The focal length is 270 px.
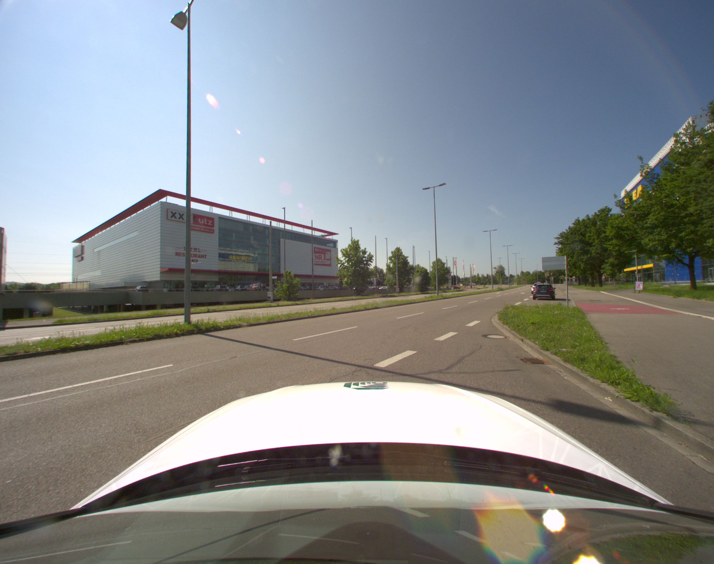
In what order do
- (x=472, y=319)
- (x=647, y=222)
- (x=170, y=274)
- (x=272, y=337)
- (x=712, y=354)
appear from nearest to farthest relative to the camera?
(x=712, y=354) → (x=272, y=337) → (x=472, y=319) → (x=647, y=222) → (x=170, y=274)

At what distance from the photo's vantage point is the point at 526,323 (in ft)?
29.7

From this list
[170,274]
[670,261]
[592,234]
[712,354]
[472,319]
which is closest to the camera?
[712,354]

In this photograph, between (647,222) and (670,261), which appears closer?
(647,222)

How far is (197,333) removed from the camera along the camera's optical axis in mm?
8970

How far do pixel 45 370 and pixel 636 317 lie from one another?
1744 centimetres

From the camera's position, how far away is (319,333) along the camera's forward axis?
8849 mm

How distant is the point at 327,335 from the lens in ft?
28.2

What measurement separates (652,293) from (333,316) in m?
31.1

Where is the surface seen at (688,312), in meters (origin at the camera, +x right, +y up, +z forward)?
(14.17, -1.36, 11.58)

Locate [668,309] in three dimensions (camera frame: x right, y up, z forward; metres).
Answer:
(15.23, -1.41, 13.28)

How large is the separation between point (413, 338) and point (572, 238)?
60726 mm

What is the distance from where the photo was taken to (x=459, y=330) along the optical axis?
901 cm

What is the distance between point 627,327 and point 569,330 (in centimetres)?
215

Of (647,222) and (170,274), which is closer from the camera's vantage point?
(647,222)

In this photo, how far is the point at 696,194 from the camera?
49.7 ft

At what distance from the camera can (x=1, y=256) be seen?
17378 mm

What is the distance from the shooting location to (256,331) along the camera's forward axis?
9.58 metres

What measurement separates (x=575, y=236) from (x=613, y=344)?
60.2 meters

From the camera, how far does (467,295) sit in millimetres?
34158

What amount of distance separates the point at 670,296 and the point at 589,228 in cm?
3666

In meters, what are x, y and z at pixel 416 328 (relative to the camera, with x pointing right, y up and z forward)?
(1.93, -1.70, 9.52)

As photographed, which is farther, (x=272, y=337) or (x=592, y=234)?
(x=592, y=234)
